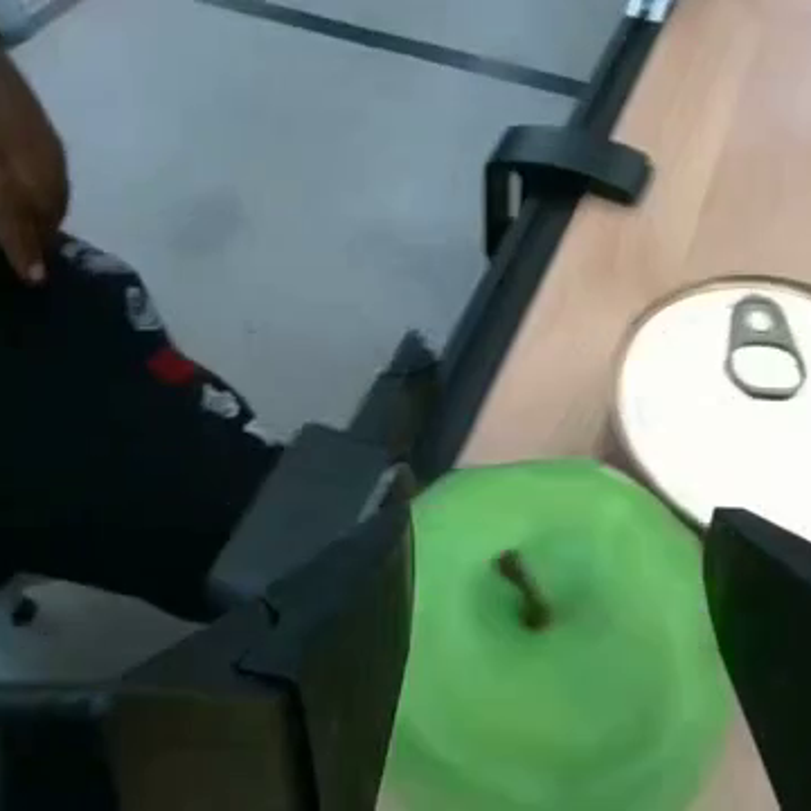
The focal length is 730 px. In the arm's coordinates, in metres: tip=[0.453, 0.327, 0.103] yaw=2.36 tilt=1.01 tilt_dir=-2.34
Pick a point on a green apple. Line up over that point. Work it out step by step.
Green apple: at (548, 631)
Spot straight below the gripper: (547, 590)
Gap right in the picture ~ -0.001 m
Gap up in the picture ~ -0.006 m
Picture right, in the arm's axes = (cos(yaw), sin(yaw)) = (cos(2.36), sin(2.36)) = (-0.710, 0.704)
Picture up, in the arm's axes = (-sin(yaw), cos(yaw)) = (-0.704, -0.710)
Move = gap right * picture right + gap up * picture up = -0.001 * (-0.710, 0.704) + (-0.006) * (-0.704, -0.710) = (0.005, 0.004) m
Goal = tip + move = (0.453, 0.327) + (0.005, 0.004) = (0.458, 0.331) m
Distance to move = sqrt(0.005**2 + 0.004**2) = 0.006 m
Lined up to begin with (within 0.02 m)? 0.006 < 0.02, so yes
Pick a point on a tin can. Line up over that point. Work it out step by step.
Tin can: at (780, 417)
Spot straight below the gripper: (547, 590)
Gap right in the picture ~ 0.060 m
Gap up in the picture ~ 0.056 m
Picture right, in the arm's axes = (cos(yaw), sin(yaw)) = (cos(2.36), sin(2.36)) = (-0.710, 0.704)
Picture up, in the arm's axes = (-sin(yaw), cos(yaw)) = (-0.704, -0.710)
Move = gap right * picture right + gap up * picture up = 0.060 * (-0.710, 0.704) + 0.056 * (-0.704, -0.710) = (-0.082, 0.002) m
Goal = tip + move = (0.453, 0.327) + (-0.082, 0.002) = (0.371, 0.329) m
Distance to move = sqrt((-0.082)**2 + 0.002**2) = 0.082 m
Lined up to begin with (within 0.02 m)? 0.082 >= 0.02, so no
